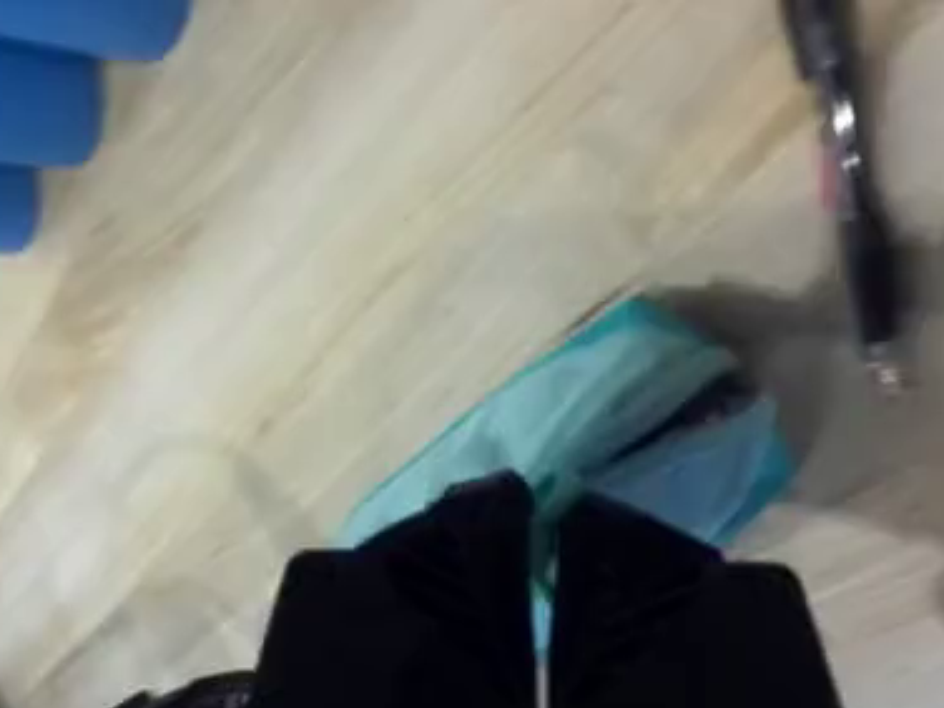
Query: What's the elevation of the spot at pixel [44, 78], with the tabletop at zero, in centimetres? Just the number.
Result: 2.1
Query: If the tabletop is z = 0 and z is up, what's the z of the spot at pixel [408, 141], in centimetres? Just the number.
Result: 0.0
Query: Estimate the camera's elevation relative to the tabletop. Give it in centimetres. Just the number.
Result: 26.5
